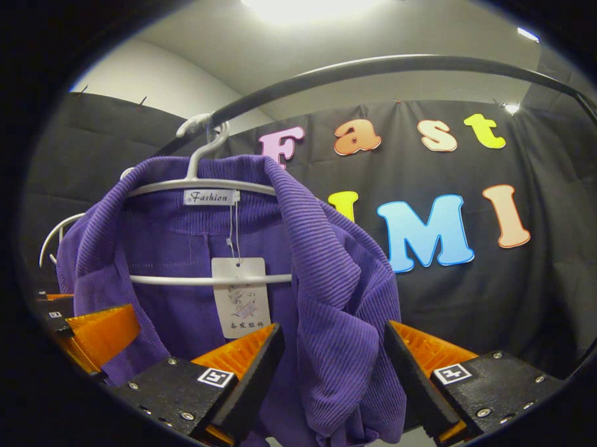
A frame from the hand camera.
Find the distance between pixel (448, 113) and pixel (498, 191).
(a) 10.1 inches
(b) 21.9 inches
b
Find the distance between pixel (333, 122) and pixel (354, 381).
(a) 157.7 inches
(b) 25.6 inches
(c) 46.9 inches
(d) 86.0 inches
c
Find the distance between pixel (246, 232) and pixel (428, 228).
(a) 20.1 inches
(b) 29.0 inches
b
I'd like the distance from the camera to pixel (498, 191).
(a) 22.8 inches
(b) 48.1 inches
a
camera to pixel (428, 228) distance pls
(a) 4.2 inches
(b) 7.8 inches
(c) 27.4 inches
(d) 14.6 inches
c
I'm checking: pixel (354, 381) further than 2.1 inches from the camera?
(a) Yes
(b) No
a
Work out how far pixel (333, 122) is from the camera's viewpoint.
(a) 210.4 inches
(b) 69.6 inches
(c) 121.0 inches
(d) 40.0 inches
d
